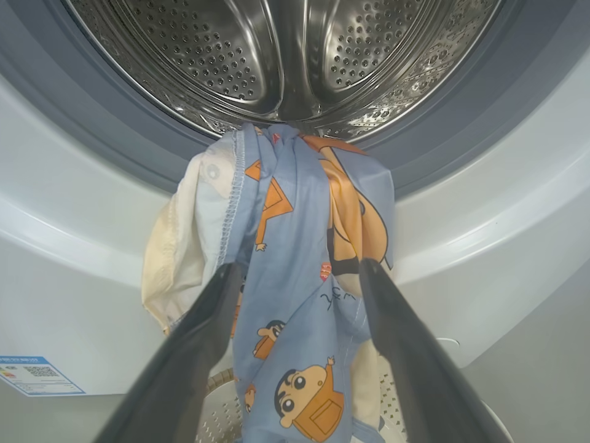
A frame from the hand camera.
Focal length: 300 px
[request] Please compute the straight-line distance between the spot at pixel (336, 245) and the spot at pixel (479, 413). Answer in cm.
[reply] 13.8cm
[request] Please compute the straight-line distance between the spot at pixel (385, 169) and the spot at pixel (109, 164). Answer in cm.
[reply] 17.4cm
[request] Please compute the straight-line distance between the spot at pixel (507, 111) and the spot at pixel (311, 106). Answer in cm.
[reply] 31.7cm
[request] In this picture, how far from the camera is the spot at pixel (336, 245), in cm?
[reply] 18.9cm
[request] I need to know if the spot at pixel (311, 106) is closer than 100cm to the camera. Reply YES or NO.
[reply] YES
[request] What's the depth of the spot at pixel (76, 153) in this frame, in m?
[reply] 0.179m
